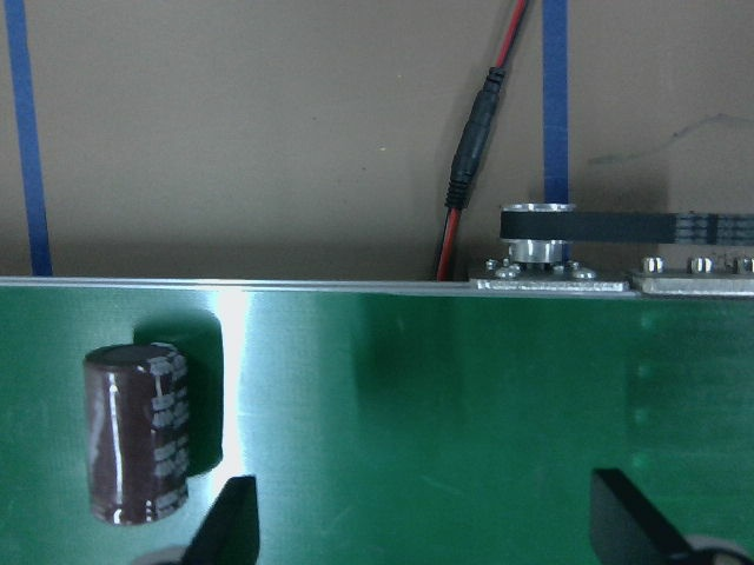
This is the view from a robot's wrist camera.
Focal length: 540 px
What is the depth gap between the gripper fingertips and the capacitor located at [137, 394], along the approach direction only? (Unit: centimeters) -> 1.7cm
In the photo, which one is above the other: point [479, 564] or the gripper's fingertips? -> the gripper's fingertips
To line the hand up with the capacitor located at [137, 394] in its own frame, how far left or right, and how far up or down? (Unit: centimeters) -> 9.0cm to the left, 2.2cm up
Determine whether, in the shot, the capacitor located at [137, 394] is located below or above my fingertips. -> above
